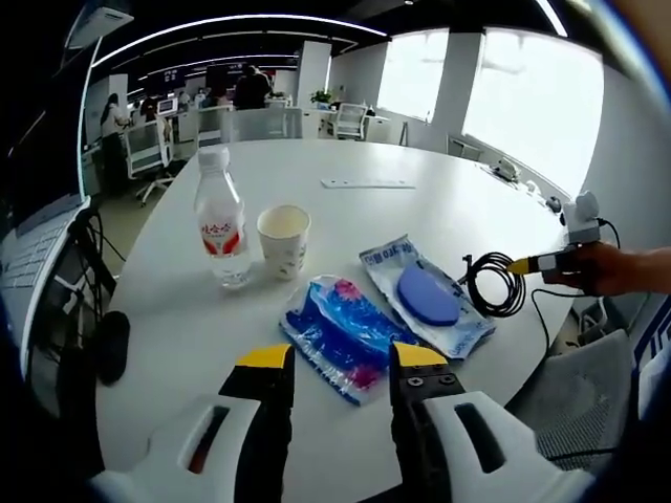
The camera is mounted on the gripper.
The camera sees the surface at x=519, y=305 at a depth of 30.1 centimetres.
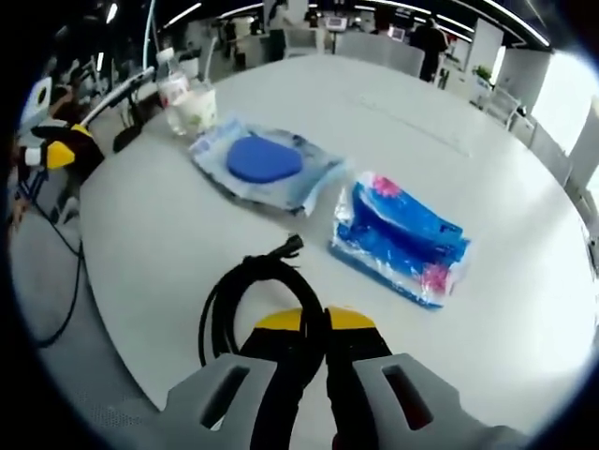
The camera sees the surface at x=342, y=82 at a depth of 45.7 centimetres.
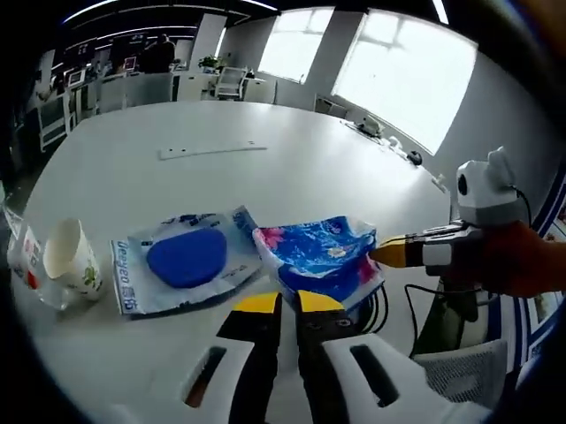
The camera sees the surface at x=264, y=213 at a depth of 31.5 centimetres.
